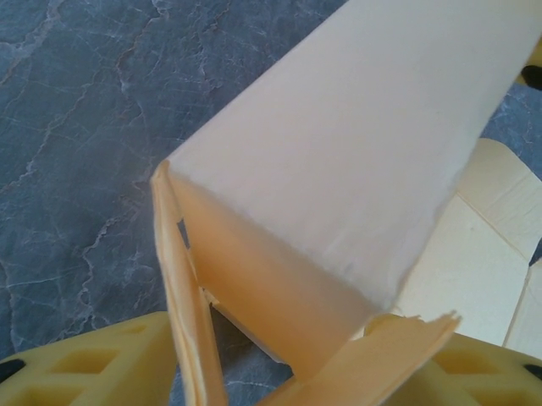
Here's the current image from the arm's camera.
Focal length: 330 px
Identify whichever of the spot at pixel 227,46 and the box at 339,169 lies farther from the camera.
the spot at pixel 227,46
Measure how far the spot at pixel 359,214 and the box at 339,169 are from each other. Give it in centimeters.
approx. 1.2 cm
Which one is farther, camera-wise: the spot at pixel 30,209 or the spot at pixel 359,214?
the spot at pixel 30,209
